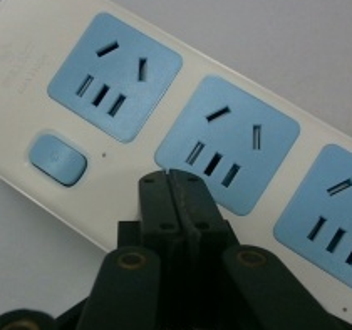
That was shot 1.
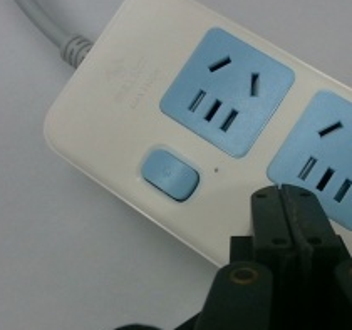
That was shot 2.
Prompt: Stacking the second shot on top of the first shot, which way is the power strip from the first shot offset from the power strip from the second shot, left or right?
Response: left

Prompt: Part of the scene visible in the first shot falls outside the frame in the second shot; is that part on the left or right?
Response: right

